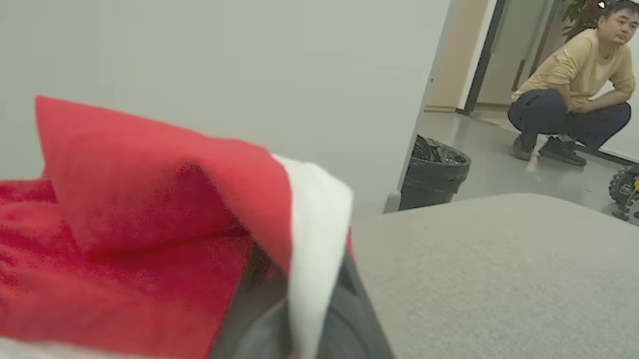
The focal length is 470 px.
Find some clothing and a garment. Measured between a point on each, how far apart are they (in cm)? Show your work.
Clothing: at (576, 66), depth ≈ 261.5 cm
Garment: at (538, 115), depth ≈ 282.8 cm
Difference across the image ≈ 26.4 cm
Depth difference = 282.8 - 261.5 = 21.3 cm
Straight-line distance = √(difference across the image² + depth difference²) = √(26.4² + 21.3²) = 33.9 cm
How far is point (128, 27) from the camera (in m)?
0.597
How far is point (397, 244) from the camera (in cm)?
48.4
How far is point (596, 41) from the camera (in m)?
2.551
